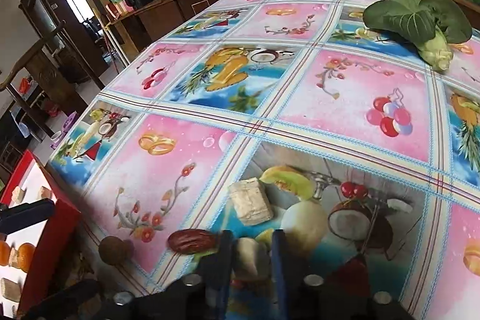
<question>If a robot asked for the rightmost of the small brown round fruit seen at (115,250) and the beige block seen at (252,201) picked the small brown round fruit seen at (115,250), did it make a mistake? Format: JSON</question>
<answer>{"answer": "yes"}</answer>
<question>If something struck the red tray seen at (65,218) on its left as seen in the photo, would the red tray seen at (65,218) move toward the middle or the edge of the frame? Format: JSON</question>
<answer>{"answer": "the middle"}</answer>
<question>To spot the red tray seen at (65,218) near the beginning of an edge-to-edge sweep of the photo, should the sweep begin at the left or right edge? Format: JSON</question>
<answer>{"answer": "left"}</answer>
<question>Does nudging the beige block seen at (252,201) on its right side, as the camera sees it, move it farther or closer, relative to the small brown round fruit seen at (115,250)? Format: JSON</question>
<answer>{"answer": "closer"}</answer>
